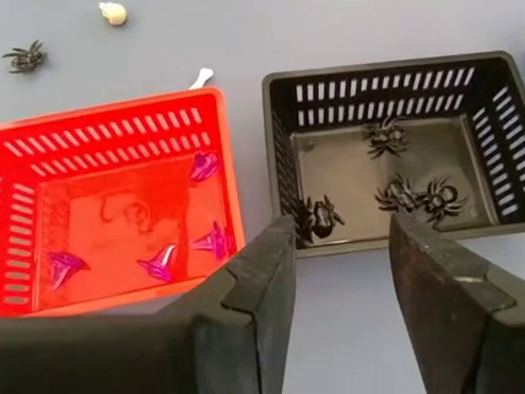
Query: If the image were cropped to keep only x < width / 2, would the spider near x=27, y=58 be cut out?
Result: no
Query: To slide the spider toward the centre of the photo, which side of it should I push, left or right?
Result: left
